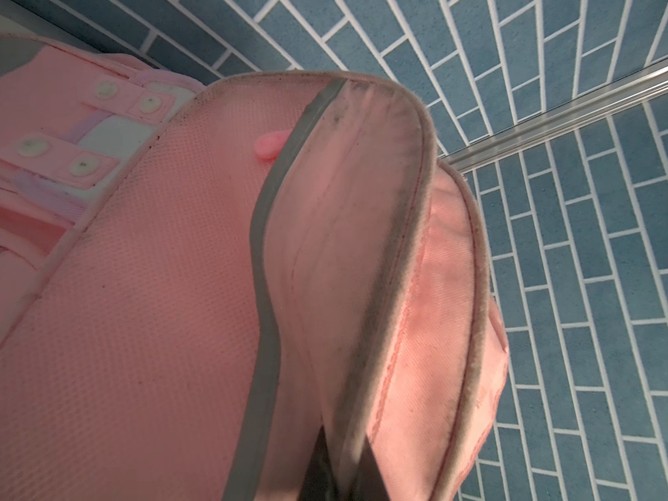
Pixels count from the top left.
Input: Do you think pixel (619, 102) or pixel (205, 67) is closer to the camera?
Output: pixel (205, 67)
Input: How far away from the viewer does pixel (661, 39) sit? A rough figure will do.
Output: about 38 cm
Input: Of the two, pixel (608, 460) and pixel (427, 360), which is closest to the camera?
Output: pixel (427, 360)
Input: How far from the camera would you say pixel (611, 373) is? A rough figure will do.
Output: about 41 cm
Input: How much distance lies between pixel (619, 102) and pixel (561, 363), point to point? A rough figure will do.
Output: about 39 cm
